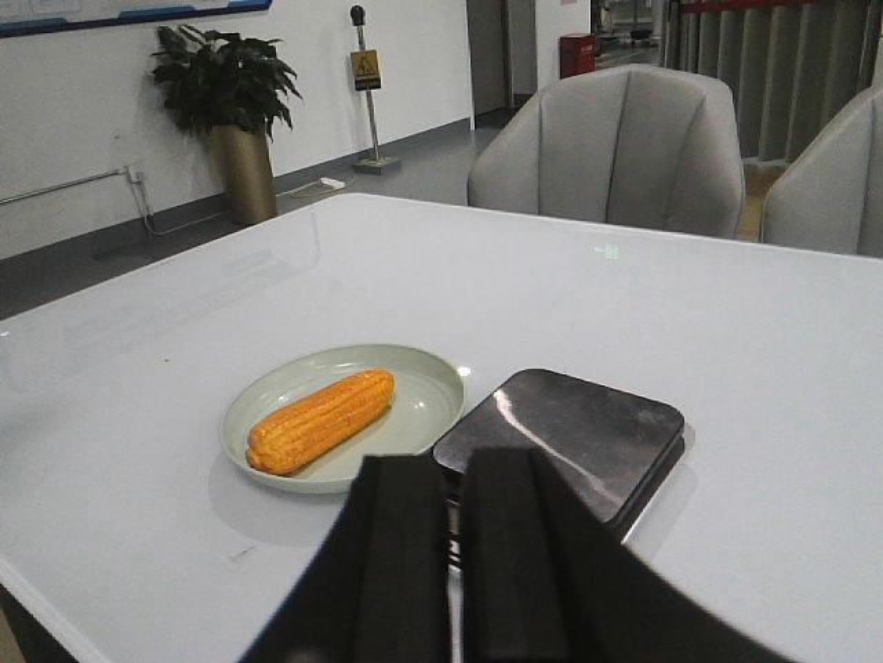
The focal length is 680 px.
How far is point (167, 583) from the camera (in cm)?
43.3
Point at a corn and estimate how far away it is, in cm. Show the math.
Location: (295, 434)
Endpoints: (249, 462), (392, 376)
Size in the image = √((392 - 249)² + (462 - 376)²) = 167 px
Physical size ≈ 13.3 cm
Depth = focal length · physical size / size in the image = 680 · 13.3 / 167 = 54.2 cm
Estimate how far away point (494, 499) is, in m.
0.098
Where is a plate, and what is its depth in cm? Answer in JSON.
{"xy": [428, 401], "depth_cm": 57.6}
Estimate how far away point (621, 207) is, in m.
1.226
